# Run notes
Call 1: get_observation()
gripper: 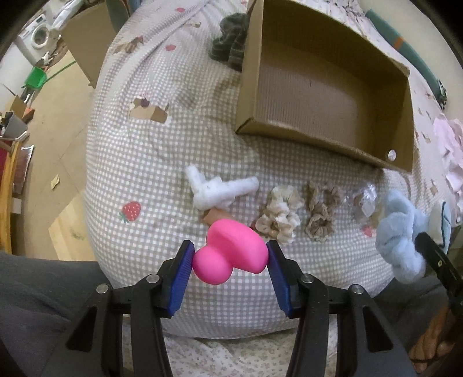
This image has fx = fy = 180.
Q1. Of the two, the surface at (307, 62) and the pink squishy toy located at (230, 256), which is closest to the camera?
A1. pink squishy toy located at (230, 256)

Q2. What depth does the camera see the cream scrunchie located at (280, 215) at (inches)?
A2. 7.4

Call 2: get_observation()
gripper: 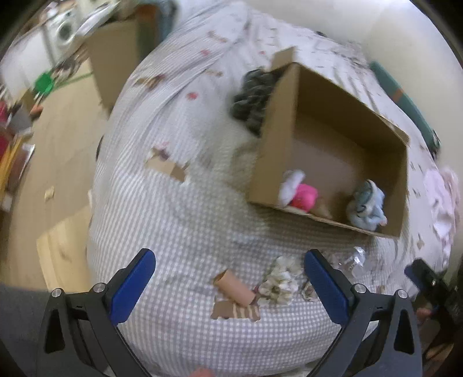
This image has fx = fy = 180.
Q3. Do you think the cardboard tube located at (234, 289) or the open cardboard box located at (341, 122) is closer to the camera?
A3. cardboard tube

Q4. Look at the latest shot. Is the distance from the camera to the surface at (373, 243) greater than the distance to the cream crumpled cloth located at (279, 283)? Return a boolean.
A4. True

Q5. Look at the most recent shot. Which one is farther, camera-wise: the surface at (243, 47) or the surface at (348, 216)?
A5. surface at (243, 47)

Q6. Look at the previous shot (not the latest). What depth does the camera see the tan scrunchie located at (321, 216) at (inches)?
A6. 7.9

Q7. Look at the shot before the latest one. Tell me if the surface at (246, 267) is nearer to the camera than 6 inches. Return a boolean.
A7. True

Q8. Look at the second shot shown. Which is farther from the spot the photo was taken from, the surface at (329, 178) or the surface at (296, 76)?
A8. surface at (329, 178)

